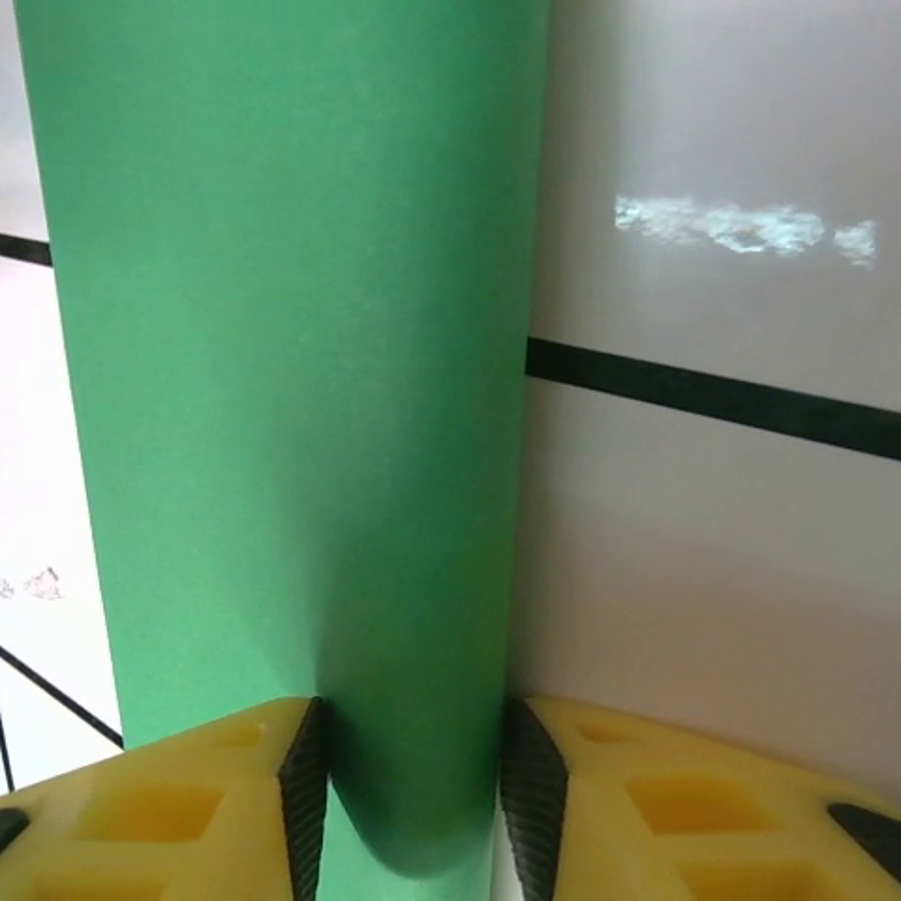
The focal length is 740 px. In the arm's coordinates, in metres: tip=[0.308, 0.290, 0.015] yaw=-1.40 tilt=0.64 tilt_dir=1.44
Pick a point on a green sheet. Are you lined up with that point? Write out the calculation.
Green sheet: at (291, 183)
Spot straight below the gripper: (423, 732)
Error right in the picture ~ -0.007 m
Error up in the picture ~ 0.065 m
Picture right, in the arm's axes = (cos(yaw), sin(yaw)) = (cos(-1.40), sin(-1.40)) = (0.170, -0.985)
Picture up, in the arm's axes = (-sin(yaw), cos(yaw)) = (0.985, 0.170)
Move = error right * picture right + error up * picture up = -0.007 * (0.170, -0.985) + 0.065 * (0.985, 0.170) = (0.063, 0.018) m
Goal = tip + move = (0.308, 0.290) + (0.063, 0.018) = (0.371, 0.308) m
Distance to move = sqrt(0.063**2 + 0.018**2) = 0.066 m
Lined up (within 0.02 m)? 0.066 >= 0.02, so no
